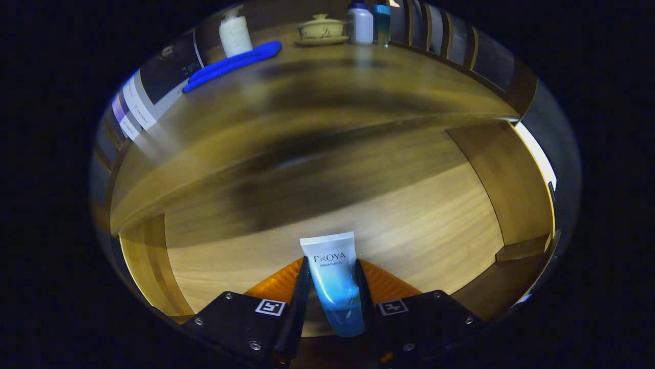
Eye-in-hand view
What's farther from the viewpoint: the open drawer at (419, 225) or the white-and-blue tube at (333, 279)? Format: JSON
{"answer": "open drawer"}

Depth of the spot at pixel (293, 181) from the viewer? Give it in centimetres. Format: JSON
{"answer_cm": 18.8}

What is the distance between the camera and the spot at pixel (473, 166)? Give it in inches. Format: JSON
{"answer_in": 7.0}

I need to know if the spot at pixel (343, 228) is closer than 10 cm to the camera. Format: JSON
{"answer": false}

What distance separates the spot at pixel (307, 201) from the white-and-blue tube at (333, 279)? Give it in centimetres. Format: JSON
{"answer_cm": 9.5}

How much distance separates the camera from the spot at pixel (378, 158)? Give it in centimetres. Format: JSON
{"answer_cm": 19.4}

